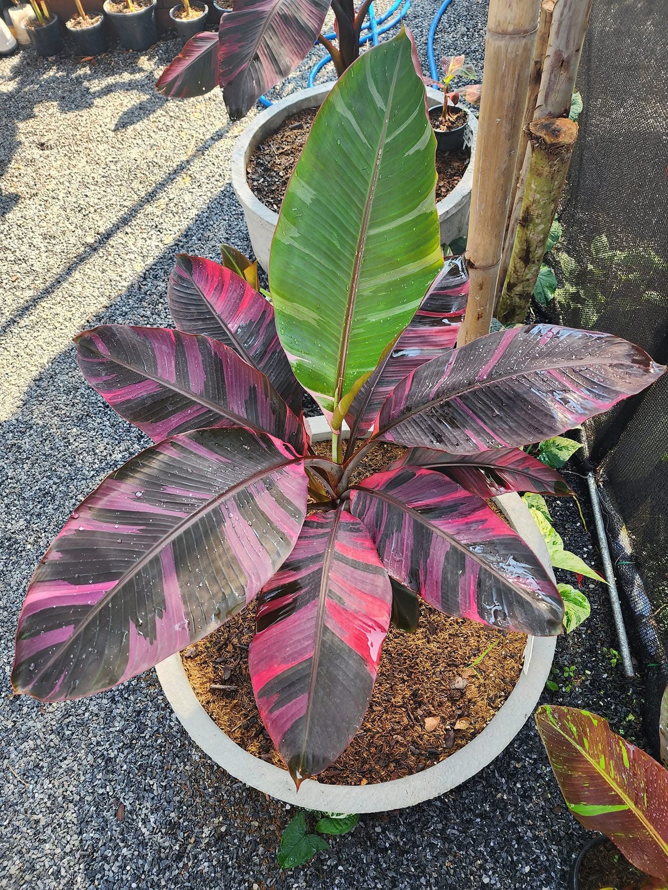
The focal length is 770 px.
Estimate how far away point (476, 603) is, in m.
0.944
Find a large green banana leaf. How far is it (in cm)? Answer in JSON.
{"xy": [357, 224], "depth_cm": 105.2}
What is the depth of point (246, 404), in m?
1.072
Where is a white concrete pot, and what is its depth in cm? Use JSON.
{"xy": [395, 788], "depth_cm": 120.4}
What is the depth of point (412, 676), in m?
1.325
